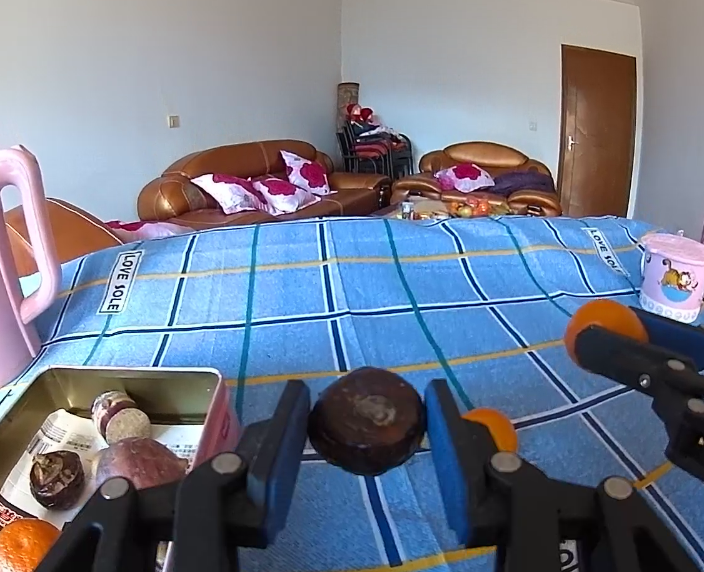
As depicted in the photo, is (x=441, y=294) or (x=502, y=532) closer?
(x=502, y=532)

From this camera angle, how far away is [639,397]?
0.726 ft

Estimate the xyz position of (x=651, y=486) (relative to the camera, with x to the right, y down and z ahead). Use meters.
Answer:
(0.177, 0.119, 0.151)

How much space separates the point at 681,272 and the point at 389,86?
4415mm

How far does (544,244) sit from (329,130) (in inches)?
164.37

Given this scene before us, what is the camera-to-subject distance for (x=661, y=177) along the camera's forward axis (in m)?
2.756

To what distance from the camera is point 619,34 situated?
8.912 feet

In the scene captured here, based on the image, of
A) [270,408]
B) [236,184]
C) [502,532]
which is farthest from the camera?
[236,184]

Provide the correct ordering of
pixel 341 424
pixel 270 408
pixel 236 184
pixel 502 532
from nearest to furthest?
1. pixel 502 532
2. pixel 341 424
3. pixel 270 408
4. pixel 236 184

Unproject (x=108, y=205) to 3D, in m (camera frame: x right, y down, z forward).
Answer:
(-1.577, -0.526, 2.074)

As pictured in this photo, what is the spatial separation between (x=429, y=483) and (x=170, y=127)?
2886 mm

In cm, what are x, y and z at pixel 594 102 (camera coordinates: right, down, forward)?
(260.1, -201.4, 318.7)

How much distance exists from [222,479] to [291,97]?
3.999 meters

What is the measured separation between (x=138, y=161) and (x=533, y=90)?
12.581ft

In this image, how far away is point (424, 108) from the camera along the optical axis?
13.063ft

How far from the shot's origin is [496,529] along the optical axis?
63mm

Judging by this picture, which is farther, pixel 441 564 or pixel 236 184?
pixel 236 184

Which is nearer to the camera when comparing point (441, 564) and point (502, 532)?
point (502, 532)

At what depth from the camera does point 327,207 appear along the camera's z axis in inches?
106.89

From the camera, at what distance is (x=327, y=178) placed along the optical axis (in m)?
3.405

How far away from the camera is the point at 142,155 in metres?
2.239

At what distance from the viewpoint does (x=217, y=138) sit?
2.814m

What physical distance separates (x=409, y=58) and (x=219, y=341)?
14.752 ft
